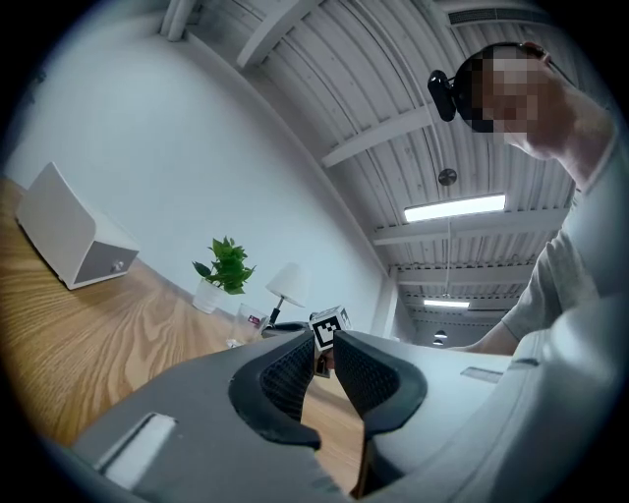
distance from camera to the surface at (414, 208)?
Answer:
1.57 meters
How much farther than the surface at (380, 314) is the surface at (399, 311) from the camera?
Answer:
0.79 meters
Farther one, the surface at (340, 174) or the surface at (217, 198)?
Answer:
the surface at (340, 174)
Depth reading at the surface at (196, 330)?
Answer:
0.25 meters
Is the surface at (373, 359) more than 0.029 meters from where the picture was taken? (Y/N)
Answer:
Y
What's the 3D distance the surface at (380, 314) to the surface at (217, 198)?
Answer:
3.33 meters
